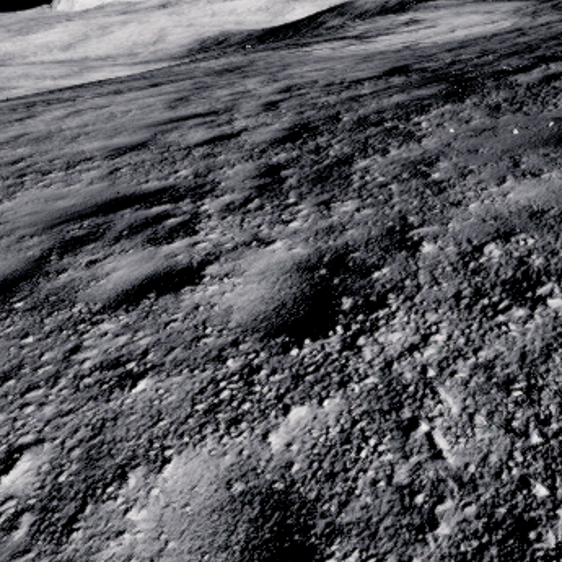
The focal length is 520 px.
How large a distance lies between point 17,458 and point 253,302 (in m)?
1.33

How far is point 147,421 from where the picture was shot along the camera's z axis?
2.00 meters

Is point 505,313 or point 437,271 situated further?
point 437,271

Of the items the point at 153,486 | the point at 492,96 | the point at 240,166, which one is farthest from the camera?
the point at 492,96

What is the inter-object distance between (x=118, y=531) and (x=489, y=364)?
1480mm

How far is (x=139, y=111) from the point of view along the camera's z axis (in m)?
9.89

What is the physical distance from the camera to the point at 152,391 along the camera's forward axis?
2173mm

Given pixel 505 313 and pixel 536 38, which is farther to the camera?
pixel 536 38

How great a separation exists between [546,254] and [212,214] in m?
2.45

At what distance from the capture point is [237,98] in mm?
9900

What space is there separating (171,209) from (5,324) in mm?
1850

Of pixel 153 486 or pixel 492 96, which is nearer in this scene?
pixel 153 486

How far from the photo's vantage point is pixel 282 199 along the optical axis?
4.30 meters

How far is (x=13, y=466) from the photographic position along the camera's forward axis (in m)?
1.87

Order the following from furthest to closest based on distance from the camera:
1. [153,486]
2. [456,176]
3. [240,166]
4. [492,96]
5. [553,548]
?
1. [492,96]
2. [240,166]
3. [456,176]
4. [153,486]
5. [553,548]

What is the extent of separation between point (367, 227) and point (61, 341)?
1.99 metres

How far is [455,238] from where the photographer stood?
307 cm

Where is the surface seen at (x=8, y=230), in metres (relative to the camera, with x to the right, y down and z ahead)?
(-2.29, -0.39, 4.55)

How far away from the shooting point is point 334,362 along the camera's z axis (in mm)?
2182

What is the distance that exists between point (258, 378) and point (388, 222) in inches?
68.6

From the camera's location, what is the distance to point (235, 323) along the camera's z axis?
2600mm

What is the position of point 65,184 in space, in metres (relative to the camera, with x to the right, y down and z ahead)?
(-2.26, -0.97, 5.74)

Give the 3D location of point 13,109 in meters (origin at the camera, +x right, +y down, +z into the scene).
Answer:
(-5.82, -3.63, 12.18)
